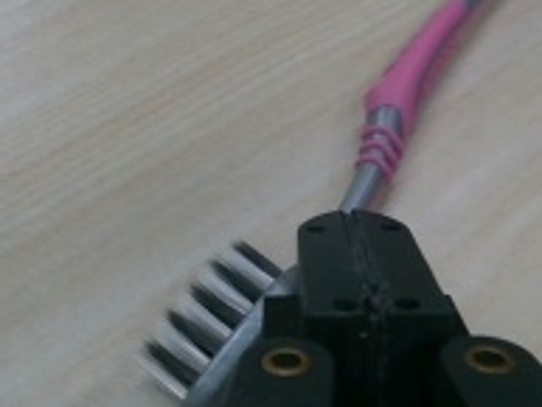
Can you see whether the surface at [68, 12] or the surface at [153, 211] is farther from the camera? surface at [68, 12]
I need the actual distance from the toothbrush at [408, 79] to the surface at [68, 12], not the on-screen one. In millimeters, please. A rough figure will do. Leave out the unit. 85
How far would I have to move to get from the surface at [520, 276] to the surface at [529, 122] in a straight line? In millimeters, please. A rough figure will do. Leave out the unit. 38
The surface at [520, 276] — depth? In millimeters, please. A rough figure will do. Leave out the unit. 115
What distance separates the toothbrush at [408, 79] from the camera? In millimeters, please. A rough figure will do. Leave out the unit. 136
